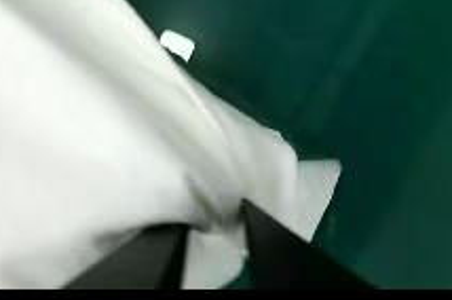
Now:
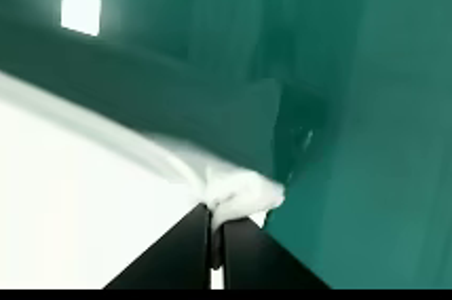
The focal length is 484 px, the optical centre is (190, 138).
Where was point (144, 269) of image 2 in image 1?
on the gripper
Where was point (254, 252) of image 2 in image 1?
on the gripper
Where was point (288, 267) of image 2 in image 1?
on the gripper
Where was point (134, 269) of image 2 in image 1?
on the gripper
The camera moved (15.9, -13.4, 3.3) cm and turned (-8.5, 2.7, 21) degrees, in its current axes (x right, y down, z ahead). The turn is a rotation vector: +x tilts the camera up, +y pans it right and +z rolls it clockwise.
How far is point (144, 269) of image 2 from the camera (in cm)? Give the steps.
Same point in image 1: it moves with the camera, so can't triangulate
Depth: about 11.1 cm
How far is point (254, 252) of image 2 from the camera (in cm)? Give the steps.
Same point in image 1: it moves with the camera, so can't triangulate
Depth: about 12.4 cm
